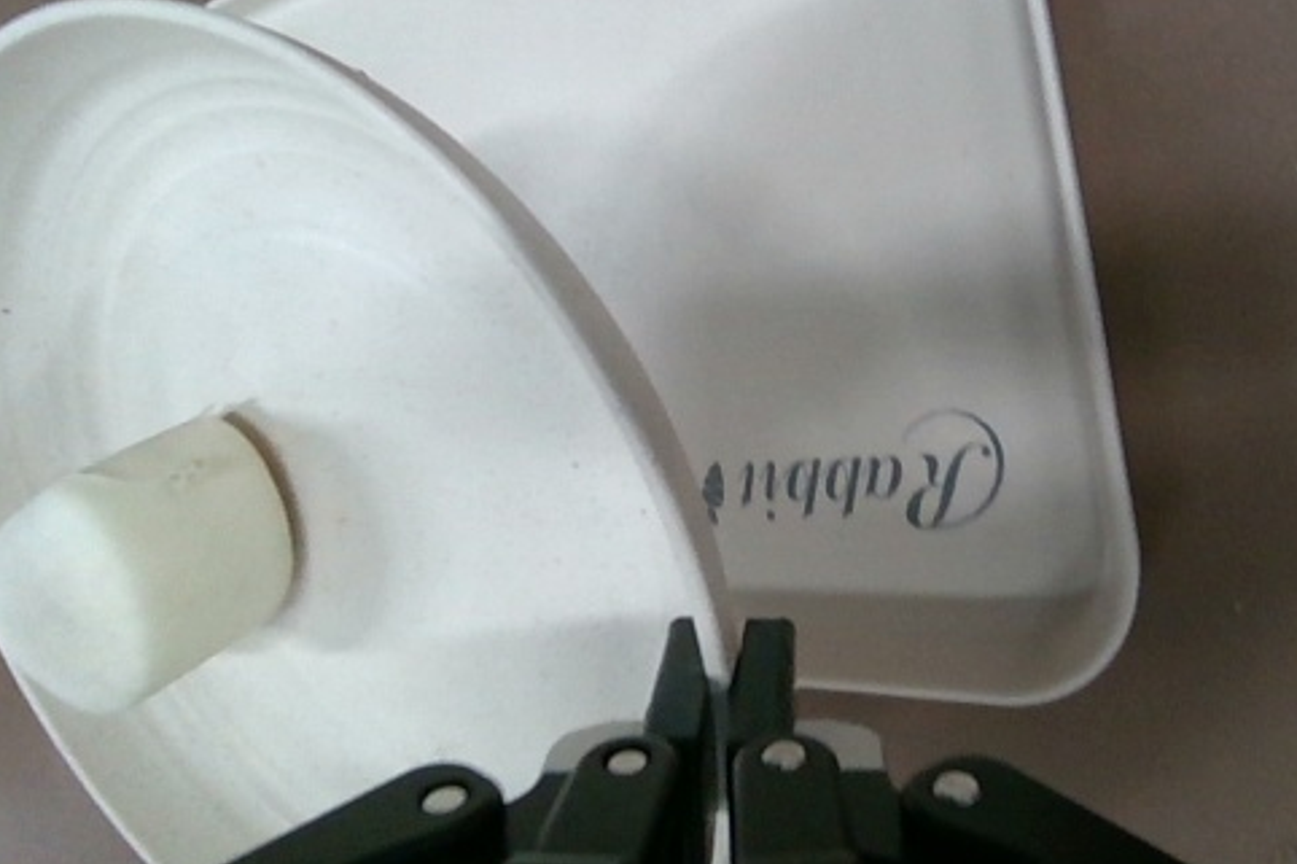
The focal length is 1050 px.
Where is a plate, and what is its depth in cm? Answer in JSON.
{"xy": [448, 453], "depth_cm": 19.3}
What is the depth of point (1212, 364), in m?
0.206
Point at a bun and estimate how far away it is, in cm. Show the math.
Location: (135, 555)
Opposite edges: (84, 471), (200, 665)
Apparent span = √((200 - 84)² + (665 - 471)²) = 226 px
True span ≈ 4.3 cm
Depth = focal length × true span / apparent span = 1050 × 4.3 / 226 = 20.0 cm
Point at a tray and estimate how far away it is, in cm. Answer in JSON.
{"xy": [822, 187], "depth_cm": 24.3}
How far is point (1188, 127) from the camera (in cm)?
20.1
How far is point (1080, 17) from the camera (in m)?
0.209
